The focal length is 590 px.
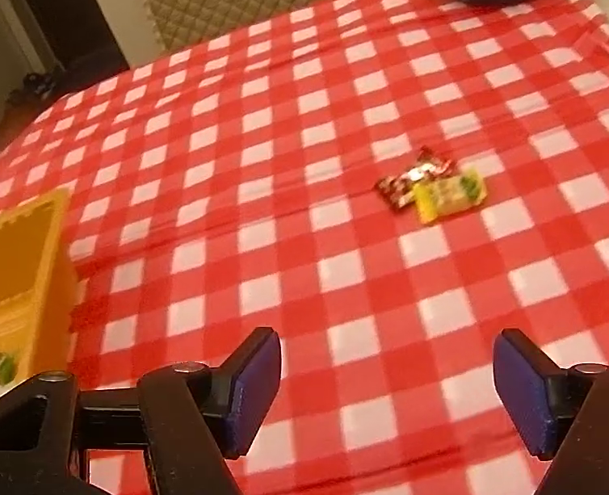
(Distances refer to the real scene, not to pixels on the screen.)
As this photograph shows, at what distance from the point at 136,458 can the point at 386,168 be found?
0.269 meters

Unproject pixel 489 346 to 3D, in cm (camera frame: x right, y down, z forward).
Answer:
(9.8, 5.5, 31.3)

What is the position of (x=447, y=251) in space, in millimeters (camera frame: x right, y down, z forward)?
(89, 3, 370)

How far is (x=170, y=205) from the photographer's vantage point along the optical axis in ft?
1.673

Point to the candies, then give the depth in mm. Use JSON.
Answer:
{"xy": [430, 187], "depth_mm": 404}

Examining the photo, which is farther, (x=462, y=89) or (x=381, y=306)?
(x=462, y=89)

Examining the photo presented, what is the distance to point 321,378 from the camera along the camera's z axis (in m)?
0.339

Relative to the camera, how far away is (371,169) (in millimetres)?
448

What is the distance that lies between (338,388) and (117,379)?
16.0cm

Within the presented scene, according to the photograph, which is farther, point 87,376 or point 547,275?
point 87,376

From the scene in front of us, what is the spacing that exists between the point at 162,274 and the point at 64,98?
1.571 feet

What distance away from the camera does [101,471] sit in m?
0.340

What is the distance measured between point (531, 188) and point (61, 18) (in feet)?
11.162

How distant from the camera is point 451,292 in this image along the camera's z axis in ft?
1.141

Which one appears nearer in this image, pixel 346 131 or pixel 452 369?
pixel 452 369

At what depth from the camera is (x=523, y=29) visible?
522 millimetres

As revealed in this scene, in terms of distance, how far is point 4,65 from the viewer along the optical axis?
114.05 inches

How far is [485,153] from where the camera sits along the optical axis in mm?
418
